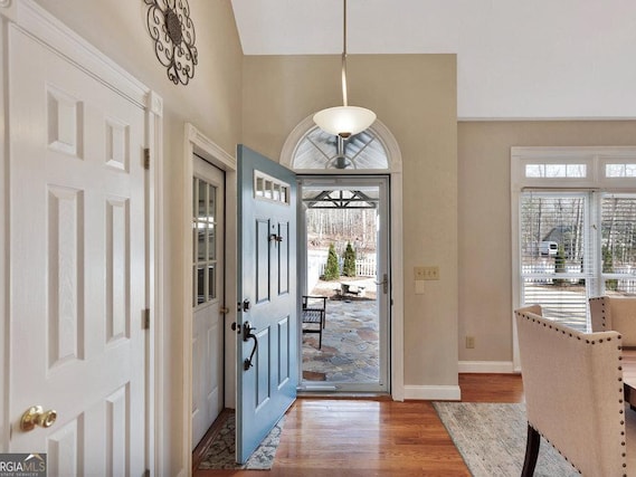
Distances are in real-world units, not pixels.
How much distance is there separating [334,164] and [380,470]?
2.27 meters

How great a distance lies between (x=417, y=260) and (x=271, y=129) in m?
1.71

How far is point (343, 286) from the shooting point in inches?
125

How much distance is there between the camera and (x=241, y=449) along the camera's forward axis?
6.48 ft

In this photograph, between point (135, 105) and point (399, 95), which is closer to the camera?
point (135, 105)

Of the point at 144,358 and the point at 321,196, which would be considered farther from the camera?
the point at 321,196

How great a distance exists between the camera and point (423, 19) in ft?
8.40

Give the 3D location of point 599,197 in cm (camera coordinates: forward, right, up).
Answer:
(320, 290, 43)

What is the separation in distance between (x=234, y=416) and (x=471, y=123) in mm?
3503

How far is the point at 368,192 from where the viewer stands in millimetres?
2955

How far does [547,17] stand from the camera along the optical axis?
2.51 metres

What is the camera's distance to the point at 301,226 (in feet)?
9.80

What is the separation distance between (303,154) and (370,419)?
7.36 feet

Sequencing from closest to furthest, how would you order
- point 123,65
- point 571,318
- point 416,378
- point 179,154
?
1. point 123,65
2. point 179,154
3. point 416,378
4. point 571,318

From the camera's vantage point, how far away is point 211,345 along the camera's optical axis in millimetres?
2409

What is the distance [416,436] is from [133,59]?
272 cm

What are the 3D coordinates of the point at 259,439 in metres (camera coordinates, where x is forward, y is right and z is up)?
(2.17, -0.38, -1.33)

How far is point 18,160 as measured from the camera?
94 cm

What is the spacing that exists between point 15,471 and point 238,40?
292 cm

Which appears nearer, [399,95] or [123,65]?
[123,65]

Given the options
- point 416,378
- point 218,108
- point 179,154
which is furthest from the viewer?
point 416,378

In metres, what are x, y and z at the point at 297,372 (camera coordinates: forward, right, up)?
(2.91, -0.17, -1.20)

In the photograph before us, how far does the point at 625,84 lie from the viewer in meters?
2.87
